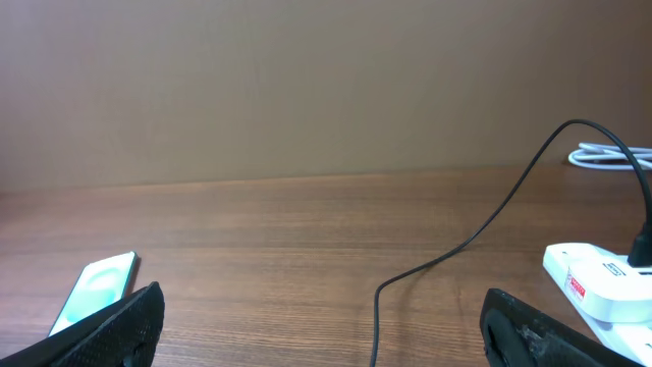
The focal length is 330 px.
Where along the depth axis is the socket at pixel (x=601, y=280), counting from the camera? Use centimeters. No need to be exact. 28
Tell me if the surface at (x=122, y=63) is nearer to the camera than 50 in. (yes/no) yes
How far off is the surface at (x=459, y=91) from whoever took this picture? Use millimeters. 539
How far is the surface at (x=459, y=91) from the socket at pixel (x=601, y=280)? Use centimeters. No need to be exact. 35
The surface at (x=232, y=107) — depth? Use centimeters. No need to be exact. 61
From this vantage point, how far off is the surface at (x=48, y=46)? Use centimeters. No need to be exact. 61
